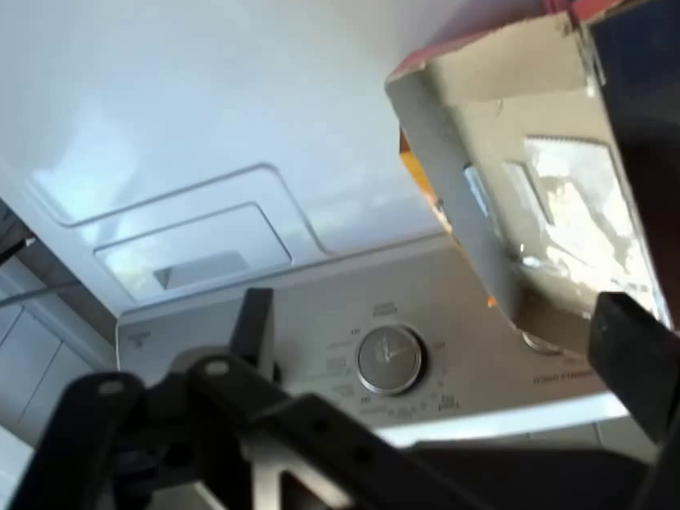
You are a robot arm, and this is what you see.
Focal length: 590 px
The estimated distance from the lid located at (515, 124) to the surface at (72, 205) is 19.5 inches.
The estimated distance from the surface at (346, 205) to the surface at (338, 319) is 4.7 inches.
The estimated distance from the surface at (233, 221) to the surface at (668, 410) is 21.2 inches.
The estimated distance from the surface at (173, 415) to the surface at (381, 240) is 20.7 inches.
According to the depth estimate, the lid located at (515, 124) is 13.0 inches from the camera.
